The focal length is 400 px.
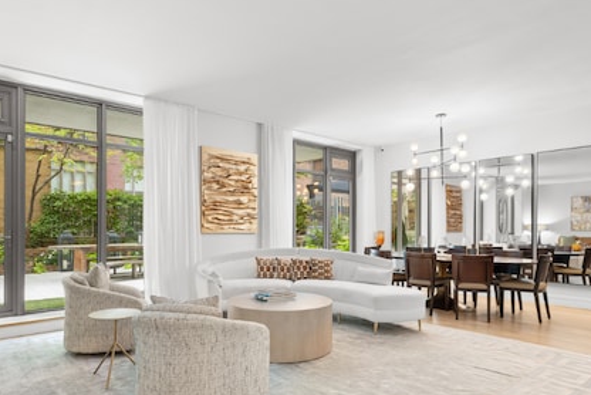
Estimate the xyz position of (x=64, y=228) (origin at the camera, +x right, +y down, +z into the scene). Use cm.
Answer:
(-296, 40, 494)

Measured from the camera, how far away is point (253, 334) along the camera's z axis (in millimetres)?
2303

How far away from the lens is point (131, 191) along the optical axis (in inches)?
220

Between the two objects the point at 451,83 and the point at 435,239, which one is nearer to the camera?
the point at 451,83

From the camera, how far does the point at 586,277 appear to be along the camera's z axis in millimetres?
6250

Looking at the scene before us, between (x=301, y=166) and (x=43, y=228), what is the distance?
15.5ft

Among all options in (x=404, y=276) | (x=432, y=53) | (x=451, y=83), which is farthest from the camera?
(x=404, y=276)

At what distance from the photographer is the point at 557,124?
670cm

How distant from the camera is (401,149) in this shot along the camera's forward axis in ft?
28.4

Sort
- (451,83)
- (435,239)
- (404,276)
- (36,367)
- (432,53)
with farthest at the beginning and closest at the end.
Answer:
1. (435,239)
2. (404,276)
3. (451,83)
4. (432,53)
5. (36,367)

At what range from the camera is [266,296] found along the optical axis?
12.9ft

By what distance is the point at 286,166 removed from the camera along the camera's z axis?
7197 millimetres

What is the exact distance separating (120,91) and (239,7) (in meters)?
2.61

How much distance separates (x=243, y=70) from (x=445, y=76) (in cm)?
236

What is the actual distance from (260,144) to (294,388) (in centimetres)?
478

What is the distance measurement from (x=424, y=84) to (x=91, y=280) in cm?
447

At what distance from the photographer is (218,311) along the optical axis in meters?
2.42

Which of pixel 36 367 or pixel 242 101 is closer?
pixel 36 367

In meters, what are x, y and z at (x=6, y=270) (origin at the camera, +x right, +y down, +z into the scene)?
(-3.40, 0.86, 4.44)

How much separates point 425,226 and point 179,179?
4971 mm

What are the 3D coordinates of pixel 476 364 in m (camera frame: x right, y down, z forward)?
(1.57, 1.47, 3.49)

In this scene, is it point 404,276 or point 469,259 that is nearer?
point 469,259

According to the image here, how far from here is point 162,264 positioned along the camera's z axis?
5.37 m
